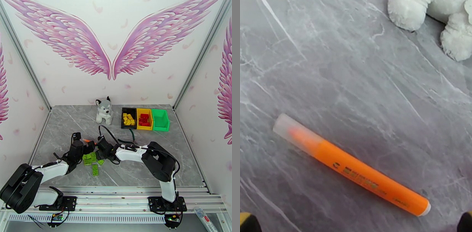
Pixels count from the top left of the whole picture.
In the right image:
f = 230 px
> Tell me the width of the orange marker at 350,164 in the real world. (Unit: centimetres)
About 1.5 cm.
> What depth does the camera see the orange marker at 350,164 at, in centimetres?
About 15.9 cm.
